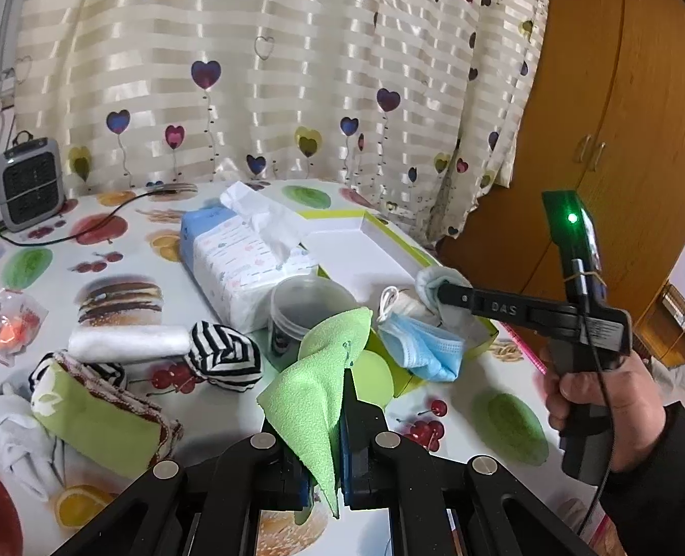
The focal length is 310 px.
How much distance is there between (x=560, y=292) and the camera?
0.85 metres

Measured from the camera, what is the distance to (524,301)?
17.8cm

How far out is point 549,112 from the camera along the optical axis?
0.75m

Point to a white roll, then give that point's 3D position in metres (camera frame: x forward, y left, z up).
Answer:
(127,342), at (0.183, 0.153, -0.044)

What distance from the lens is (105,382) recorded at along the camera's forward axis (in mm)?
152

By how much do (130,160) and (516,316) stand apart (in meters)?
0.63

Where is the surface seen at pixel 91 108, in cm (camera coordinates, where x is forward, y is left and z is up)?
(35.8, 43.1, 31.2)

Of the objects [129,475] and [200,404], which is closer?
[129,475]

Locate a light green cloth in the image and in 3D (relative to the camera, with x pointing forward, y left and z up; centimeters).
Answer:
[316,394], at (8.9, 0.8, -3.5)

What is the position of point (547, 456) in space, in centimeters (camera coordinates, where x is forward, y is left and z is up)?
(23.1, -21.5, -17.5)

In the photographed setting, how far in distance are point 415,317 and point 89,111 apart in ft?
2.02

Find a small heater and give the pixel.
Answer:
(27, 184)

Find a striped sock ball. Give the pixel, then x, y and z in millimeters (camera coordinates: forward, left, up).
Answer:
[224,356], at (216, 87, -58)

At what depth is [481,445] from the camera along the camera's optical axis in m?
0.23

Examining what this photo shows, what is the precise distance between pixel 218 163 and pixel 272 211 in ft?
1.40

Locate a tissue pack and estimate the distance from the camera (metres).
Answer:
(239, 263), 0.247 metres

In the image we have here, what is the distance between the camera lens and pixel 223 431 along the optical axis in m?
0.19

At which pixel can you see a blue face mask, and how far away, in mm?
(423, 348), 215 mm

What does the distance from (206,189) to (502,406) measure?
1.807 feet

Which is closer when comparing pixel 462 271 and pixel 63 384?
pixel 63 384

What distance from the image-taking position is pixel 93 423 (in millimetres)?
131

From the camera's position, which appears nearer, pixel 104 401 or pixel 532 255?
pixel 104 401

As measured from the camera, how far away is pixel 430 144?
872 mm
